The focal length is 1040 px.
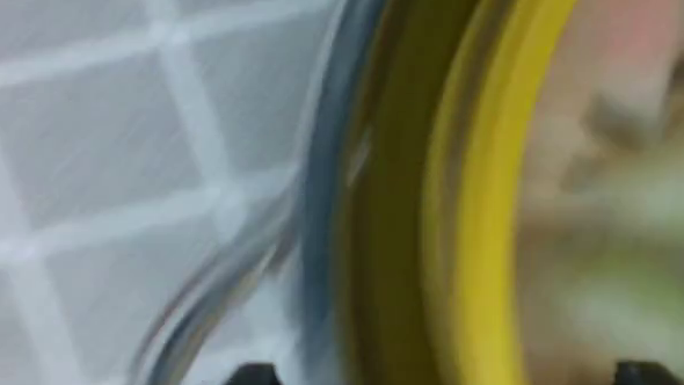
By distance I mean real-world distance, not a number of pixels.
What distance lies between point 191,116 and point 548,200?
0.09 m

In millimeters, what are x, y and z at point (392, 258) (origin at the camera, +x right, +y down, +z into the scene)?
(8, 11, 170)

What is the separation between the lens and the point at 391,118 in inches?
6.39

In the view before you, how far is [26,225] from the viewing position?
230 millimetres

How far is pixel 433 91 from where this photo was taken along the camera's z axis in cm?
16.3

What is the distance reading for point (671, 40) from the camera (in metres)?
0.18

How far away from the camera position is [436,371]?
181mm

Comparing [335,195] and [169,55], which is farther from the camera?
[169,55]

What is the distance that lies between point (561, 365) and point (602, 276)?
1.7 centimetres

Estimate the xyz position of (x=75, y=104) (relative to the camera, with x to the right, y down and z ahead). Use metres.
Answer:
(-0.056, -0.019, 0.228)

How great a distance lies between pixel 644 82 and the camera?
0.18 m

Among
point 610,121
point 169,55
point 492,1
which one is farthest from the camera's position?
point 169,55

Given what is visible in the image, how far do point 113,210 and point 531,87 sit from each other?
11.3 cm

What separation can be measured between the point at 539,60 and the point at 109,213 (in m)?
0.12

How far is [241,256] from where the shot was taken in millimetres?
231

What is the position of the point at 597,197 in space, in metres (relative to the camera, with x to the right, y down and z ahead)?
(0.045, 0.001, 0.181)

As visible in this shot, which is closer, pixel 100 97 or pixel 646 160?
pixel 646 160

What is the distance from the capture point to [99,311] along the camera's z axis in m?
0.23

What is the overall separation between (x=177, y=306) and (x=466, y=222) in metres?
0.10

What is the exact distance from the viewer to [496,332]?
0.15 meters

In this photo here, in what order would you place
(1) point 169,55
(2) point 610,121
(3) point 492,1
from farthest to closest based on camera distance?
(1) point 169,55 → (2) point 610,121 → (3) point 492,1

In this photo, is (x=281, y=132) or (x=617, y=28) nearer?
(x=617, y=28)

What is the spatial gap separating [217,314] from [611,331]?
0.300 ft
